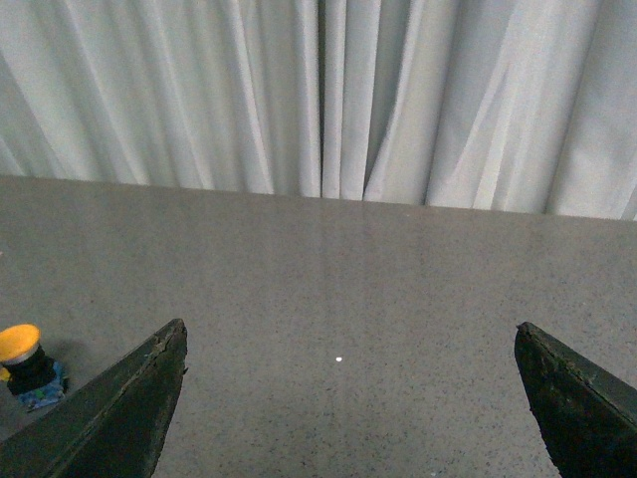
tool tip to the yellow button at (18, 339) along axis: 165 mm
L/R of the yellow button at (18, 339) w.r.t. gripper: left
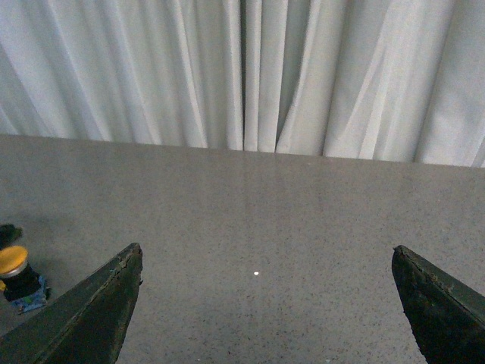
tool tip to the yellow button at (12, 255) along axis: 167 mm
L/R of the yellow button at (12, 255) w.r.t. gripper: left
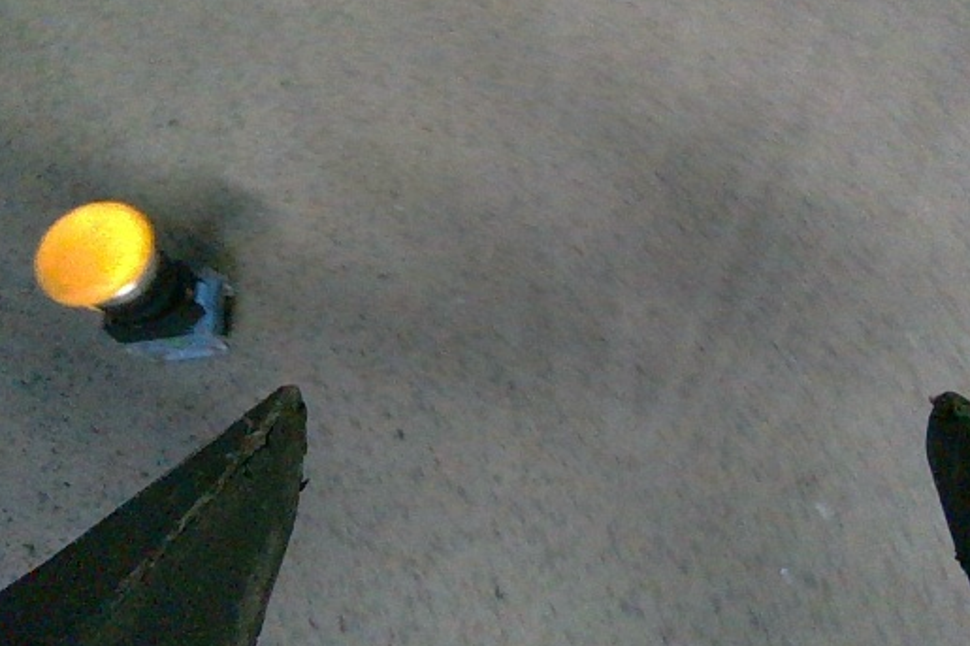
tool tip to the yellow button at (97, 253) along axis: 135 mm
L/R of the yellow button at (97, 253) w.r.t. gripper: left
